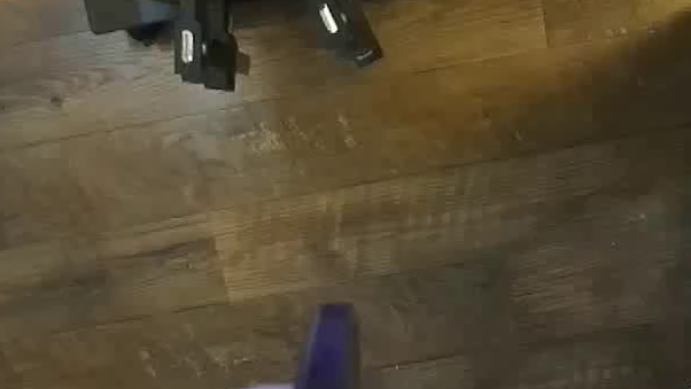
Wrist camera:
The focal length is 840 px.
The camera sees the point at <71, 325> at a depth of 1.43 m.
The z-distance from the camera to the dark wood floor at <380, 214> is 1.34 m.
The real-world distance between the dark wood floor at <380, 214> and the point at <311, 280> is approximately 0.16 m.
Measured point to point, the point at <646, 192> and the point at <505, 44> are 0.32 m apart.
